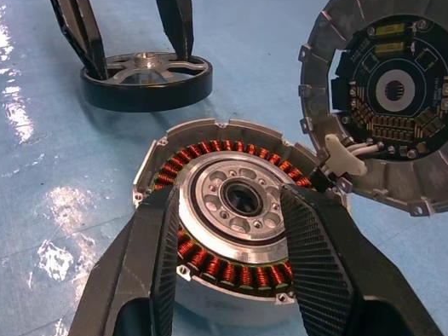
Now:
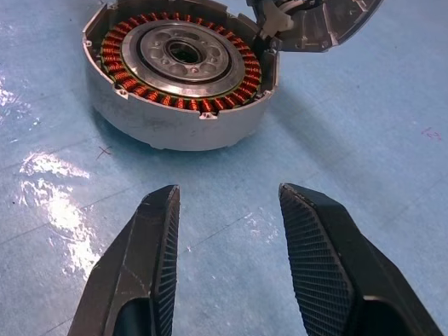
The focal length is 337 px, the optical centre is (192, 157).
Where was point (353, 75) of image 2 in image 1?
hidden
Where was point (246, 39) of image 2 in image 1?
[304, 170]
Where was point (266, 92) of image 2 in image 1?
hidden
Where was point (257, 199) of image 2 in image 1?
out of view
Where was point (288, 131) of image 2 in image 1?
hidden
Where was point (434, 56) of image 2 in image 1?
out of view
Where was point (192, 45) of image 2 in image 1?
[251, 186]
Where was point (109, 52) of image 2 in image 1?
hidden
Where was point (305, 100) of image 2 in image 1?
[370, 234]
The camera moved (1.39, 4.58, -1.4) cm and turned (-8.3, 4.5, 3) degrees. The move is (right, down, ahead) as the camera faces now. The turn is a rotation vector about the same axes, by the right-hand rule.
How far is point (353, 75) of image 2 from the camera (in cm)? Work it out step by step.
In image 1: hidden, so can't triangulate
Depth by eye ≈ 23.2 cm
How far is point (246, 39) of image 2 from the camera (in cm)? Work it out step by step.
In image 1: (304, 170)
Lens distortion: small
Corrected for the turn = (304, 170) rotated by (8.3, -4.5, -3) degrees = (275, 116)
Disparity in y = 116 - 39 = 77 px
Pixels from centre = 116 - 157 = -41 px
Depth = (focal length · move down - pixels from centre · move ahead) / disparity = (337 · 4.58 - (-41) · (-1.4)) / 77 = (1543.46 - 57.4) / 77 = 1486.06 / 77 = 19.3 cm
